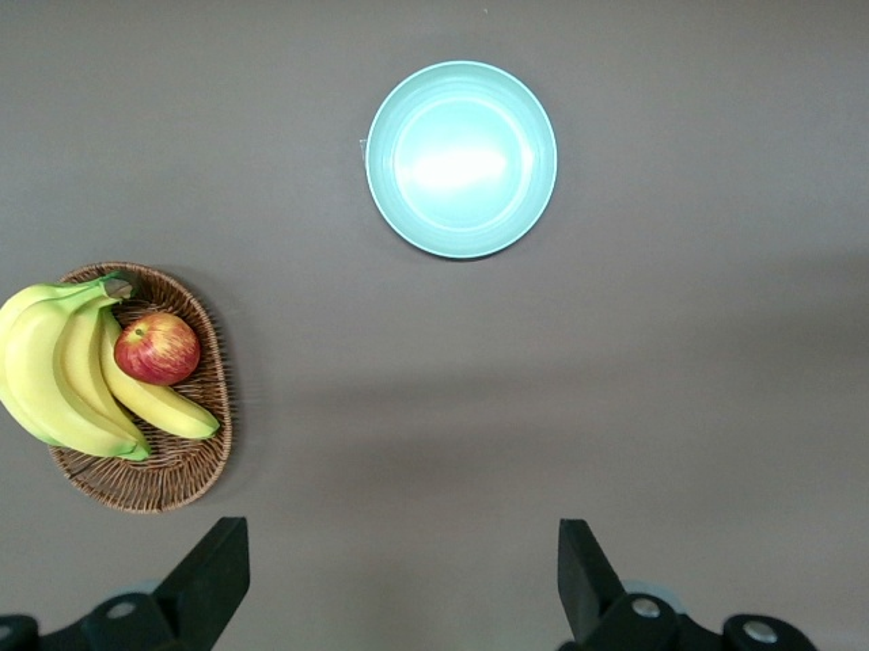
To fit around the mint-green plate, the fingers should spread 0.20 metres.
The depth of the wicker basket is 0.59 metres.
